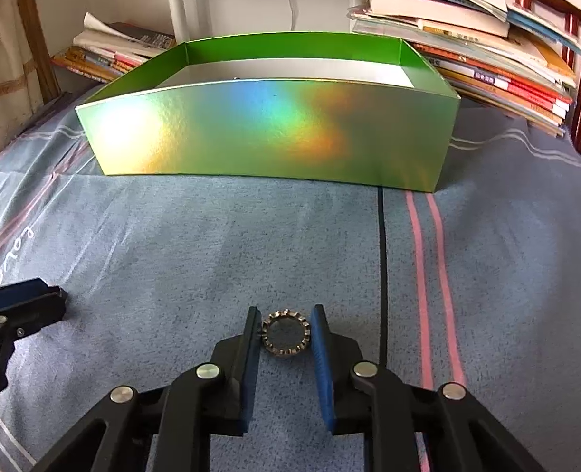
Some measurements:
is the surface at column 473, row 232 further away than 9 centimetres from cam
Yes.
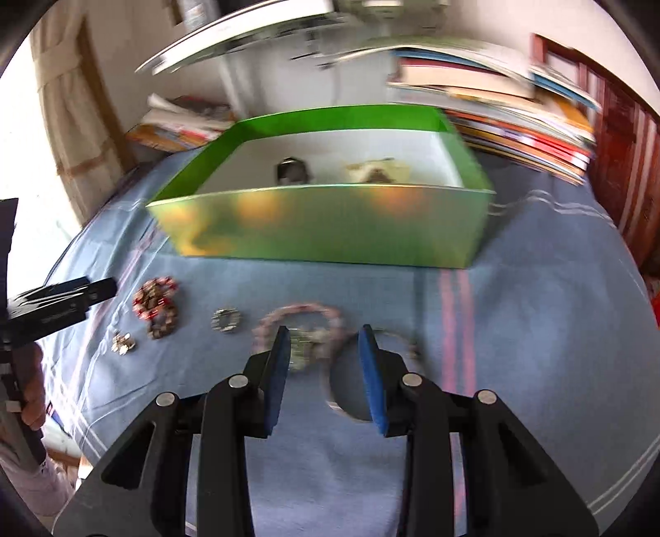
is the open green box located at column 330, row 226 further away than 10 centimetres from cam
Yes.
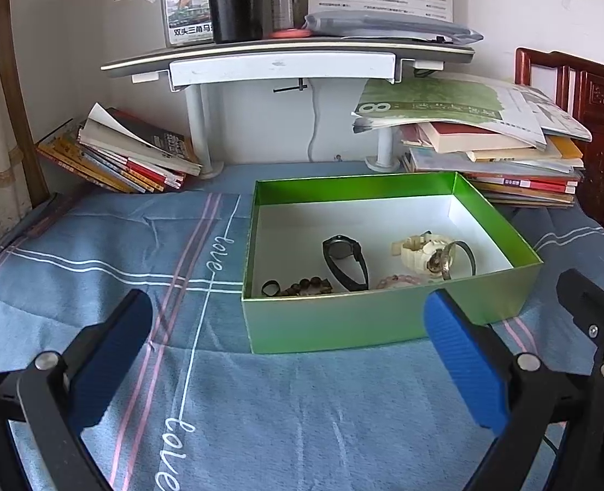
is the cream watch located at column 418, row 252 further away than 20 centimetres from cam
Yes.
